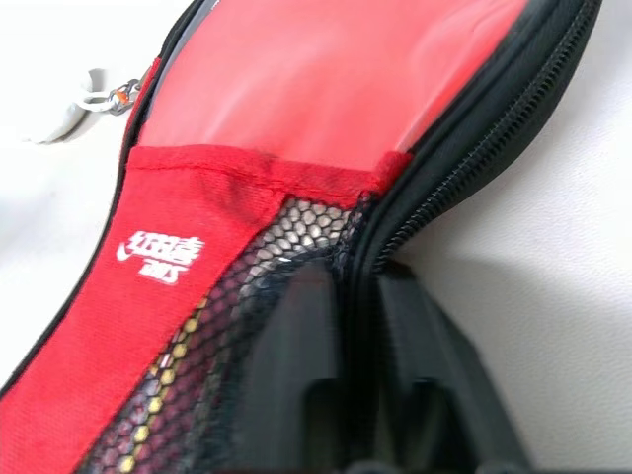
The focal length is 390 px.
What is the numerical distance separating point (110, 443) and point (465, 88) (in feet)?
0.360

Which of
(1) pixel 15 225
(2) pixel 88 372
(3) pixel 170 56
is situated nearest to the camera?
(2) pixel 88 372

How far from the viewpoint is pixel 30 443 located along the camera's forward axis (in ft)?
0.327

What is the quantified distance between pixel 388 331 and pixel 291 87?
0.080m

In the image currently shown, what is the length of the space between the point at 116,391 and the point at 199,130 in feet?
0.268

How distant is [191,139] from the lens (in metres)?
0.130

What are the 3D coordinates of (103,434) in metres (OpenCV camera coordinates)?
(-0.048, 0.046, 0.089)

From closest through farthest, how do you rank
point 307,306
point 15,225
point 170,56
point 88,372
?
point 307,306 < point 88,372 < point 170,56 < point 15,225

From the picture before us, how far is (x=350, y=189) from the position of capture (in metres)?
0.090

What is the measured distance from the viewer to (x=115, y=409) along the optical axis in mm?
91

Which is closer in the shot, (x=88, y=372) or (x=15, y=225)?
(x=88, y=372)

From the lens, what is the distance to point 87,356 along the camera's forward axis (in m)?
0.103

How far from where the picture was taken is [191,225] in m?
0.108

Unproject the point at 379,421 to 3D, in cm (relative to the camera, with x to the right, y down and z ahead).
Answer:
(1.2, 3.4, 7.1)

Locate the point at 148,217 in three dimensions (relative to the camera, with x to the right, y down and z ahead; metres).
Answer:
(-0.050, -0.006, 0.119)

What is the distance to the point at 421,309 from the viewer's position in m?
0.069

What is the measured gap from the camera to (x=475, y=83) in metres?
0.079

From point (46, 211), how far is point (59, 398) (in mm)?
220

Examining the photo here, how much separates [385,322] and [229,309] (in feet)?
0.130

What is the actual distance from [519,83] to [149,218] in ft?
0.339

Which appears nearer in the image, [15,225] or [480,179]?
[480,179]

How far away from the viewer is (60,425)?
0.318 ft

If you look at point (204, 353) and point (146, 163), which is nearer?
point (204, 353)
